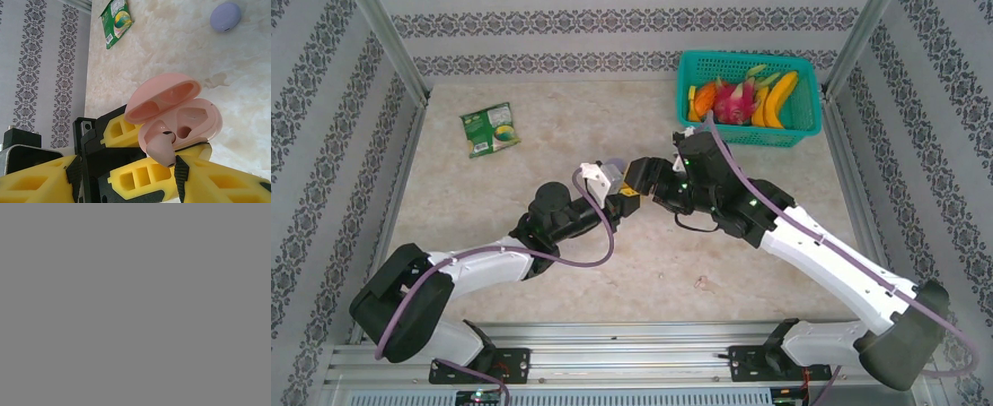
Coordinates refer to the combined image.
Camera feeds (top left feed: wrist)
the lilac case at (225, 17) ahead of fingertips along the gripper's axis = 26.3cm
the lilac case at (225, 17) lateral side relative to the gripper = right
